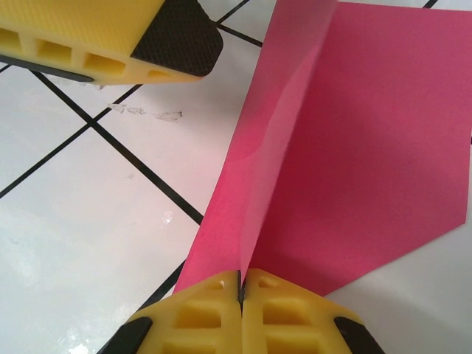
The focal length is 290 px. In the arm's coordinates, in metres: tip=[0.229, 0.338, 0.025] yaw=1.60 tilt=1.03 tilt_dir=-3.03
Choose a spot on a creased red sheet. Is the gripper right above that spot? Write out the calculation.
Creased red sheet: at (344, 173)
Where the gripper would land: (248, 296)
Offset right in the picture ≈ 0.042 m
Offset up in the picture ≈ 0.044 m
Picture right, in the arm's axes = (cos(yaw), sin(yaw)) = (cos(1.60), sin(1.60)) = (-0.029, 1.000)
Picture up, in the arm's axes = (-sin(yaw), cos(yaw)) = (-1.000, -0.029)
Move = offset right × picture right + offset up × picture up = 0.042 × (-0.029, 1.000) + 0.044 × (-1.000, -0.029) = (-0.045, 0.041) m
Target = tip + move = (0.229, 0.338) + (-0.045, 0.041) = (0.184, 0.379) m
Distance to move = √((-0.045)² + 0.041²) = 0.061 m
Lined up (within 0.02 m)? 0.061 ≥ 0.02, so no
